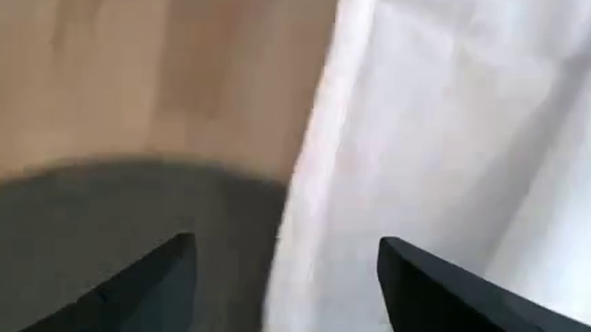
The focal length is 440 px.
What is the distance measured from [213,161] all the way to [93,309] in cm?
10.7

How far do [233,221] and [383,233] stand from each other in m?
0.058

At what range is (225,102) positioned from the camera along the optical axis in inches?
6.85

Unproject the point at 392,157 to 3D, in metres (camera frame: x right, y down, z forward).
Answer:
(0.039, -0.003, 0.182)

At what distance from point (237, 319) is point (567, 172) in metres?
0.150

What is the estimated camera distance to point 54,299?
0.143 meters

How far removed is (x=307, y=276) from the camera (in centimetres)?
16.2

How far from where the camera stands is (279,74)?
182mm

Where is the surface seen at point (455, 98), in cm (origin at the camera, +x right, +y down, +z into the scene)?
(6.7, -2.8, 19.5)

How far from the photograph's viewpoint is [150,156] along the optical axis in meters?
0.163

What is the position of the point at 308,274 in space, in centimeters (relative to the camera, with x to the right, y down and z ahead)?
(0.5, 4.0, 16.2)

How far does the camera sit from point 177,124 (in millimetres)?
168

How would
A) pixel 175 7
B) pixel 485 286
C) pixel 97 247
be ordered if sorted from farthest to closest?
pixel 175 7 > pixel 97 247 > pixel 485 286

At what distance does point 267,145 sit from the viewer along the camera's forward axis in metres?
0.173

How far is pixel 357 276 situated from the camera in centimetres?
16.6

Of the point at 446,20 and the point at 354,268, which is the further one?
the point at 446,20

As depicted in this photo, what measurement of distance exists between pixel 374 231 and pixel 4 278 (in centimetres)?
13.7

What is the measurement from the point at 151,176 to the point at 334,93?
8.2 cm

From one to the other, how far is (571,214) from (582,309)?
38 mm

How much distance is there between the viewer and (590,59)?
21.3cm

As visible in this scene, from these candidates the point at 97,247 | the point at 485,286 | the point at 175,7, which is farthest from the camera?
the point at 175,7

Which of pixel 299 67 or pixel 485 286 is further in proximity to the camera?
pixel 299 67

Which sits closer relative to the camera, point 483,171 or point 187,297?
point 187,297
